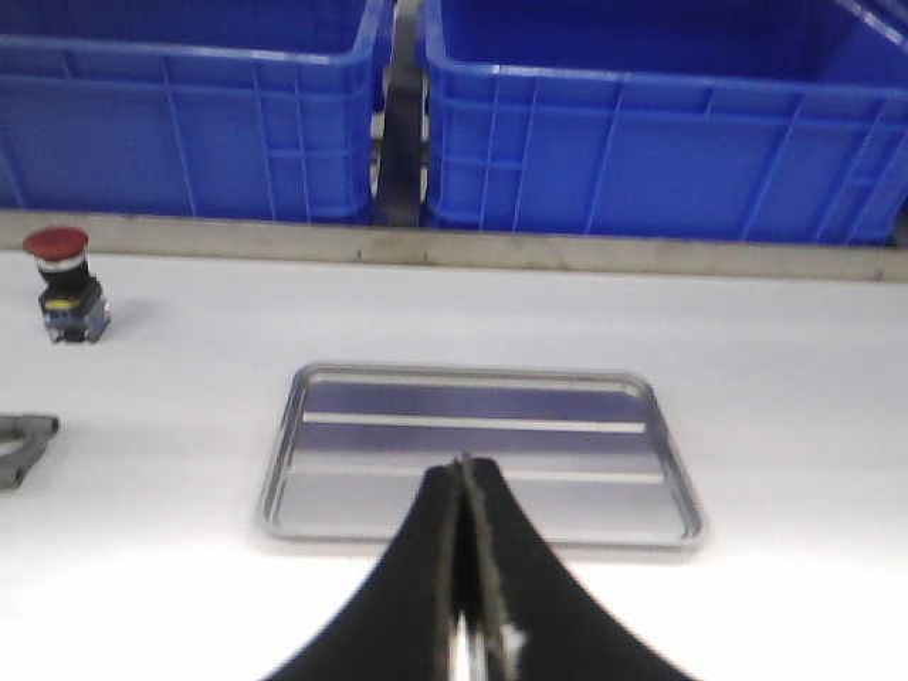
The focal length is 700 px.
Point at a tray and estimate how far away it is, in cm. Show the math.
Location: (355, 490)
Opposite edges: (273, 450), (681, 462)
Size in pixels = √((681 − 273)² + (462 − 450)²) = 408 px
Actual size ≈ 23.9 cm
Distance from the camera = focal length × actual size / size in pixels = 700 × 23.9 / 408 = 41.0 cm
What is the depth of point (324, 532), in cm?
36.1
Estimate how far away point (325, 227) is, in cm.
58.6
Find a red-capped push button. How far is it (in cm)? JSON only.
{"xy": [64, 284], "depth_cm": 46.3}
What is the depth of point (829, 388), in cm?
49.5
